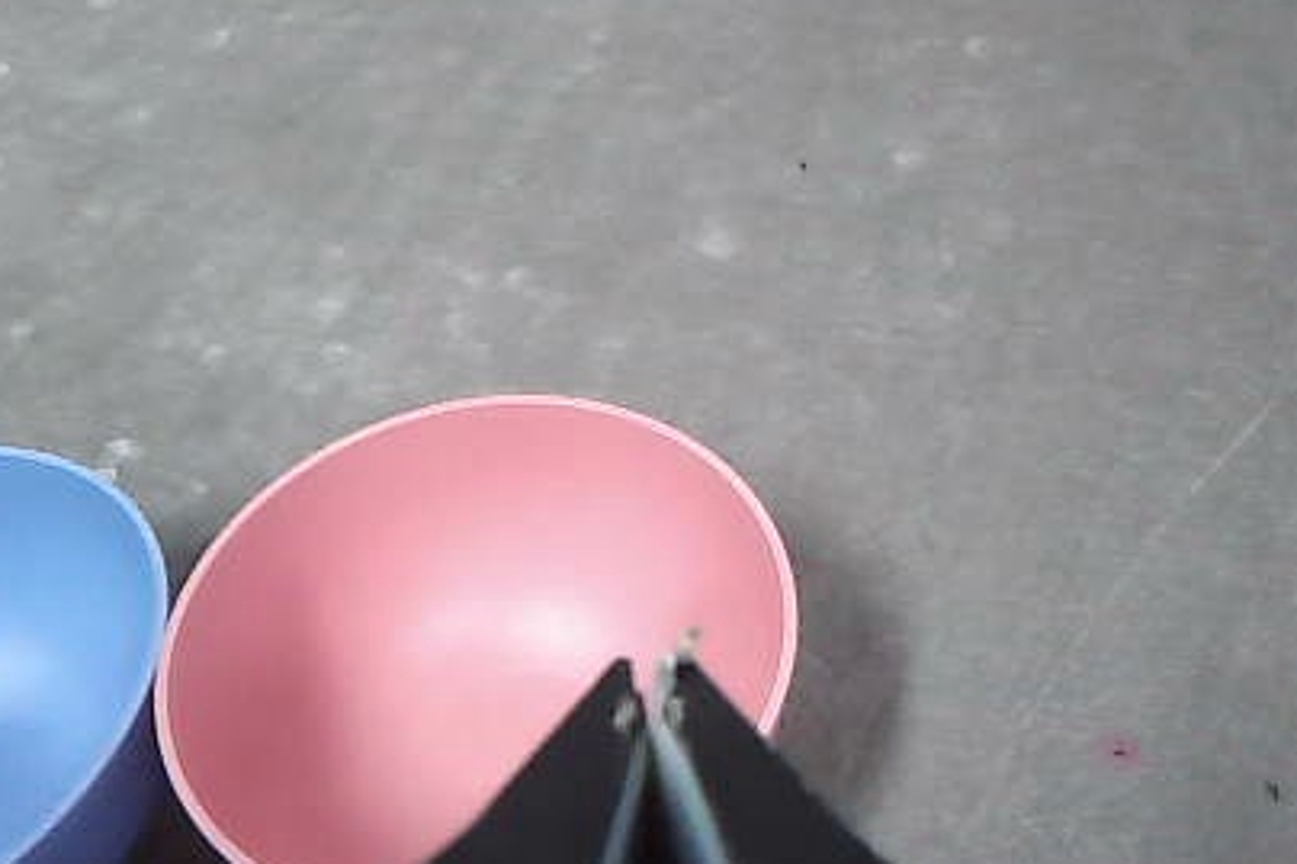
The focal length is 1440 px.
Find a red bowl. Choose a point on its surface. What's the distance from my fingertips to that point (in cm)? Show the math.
Where the fingertips would meet: pixel (663, 764), depth ≈ 12.3 cm
Red bowl: pixel (402, 615), depth ≈ 39.8 cm
Forward = object depth - fingertip depth = 39.8 - 12.3 = 27.5 cm
Right of the fingertips ≈ -7.0 cm
Down from the fingertips ≈ 2.5 cm
Straight-line distance = √(forward² + right² + down²) = √(27.5² + (-7.0)² + 2.5²) = 28.5 cm
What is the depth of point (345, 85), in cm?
62.4
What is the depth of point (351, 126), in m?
0.602
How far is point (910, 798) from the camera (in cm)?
37.4
